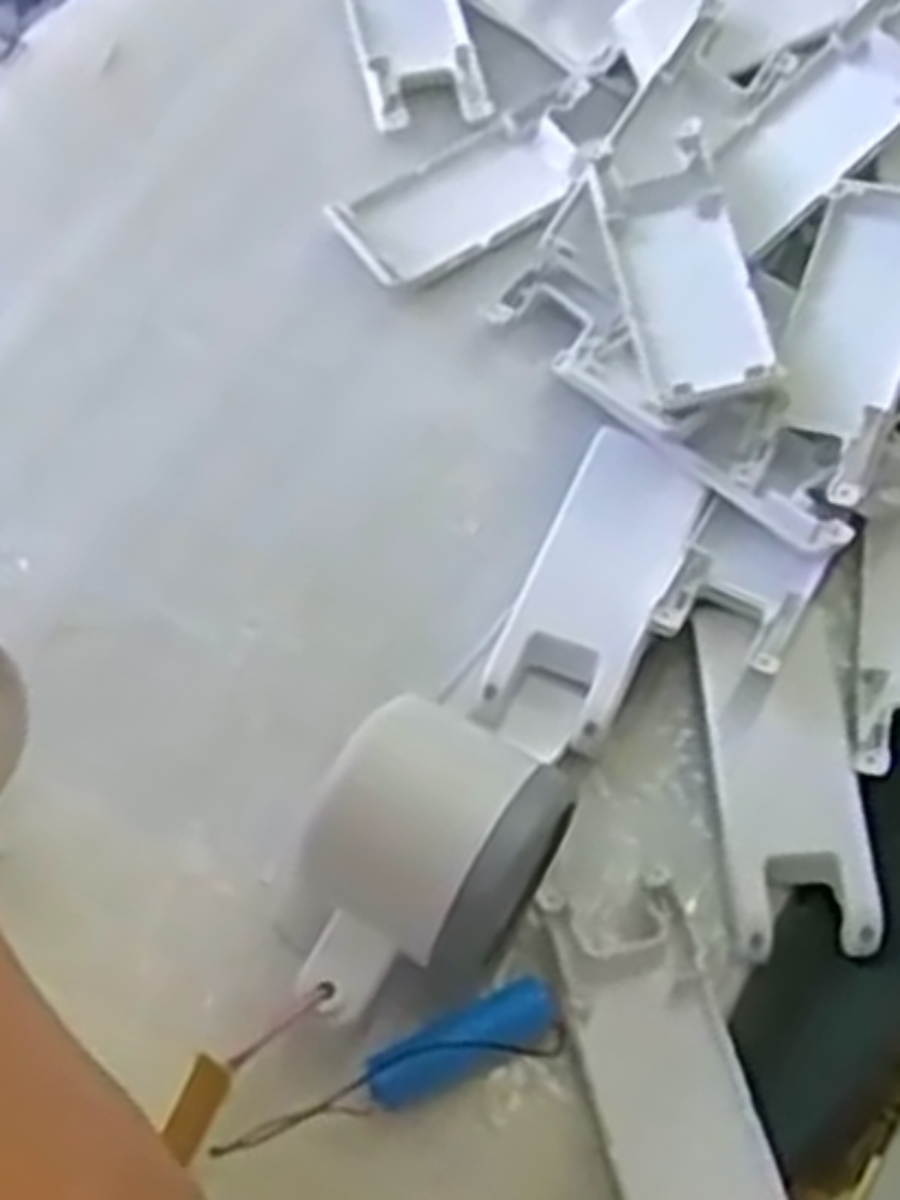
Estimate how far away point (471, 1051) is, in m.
0.41
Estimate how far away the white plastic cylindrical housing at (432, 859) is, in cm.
41.7
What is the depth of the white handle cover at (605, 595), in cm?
47.2
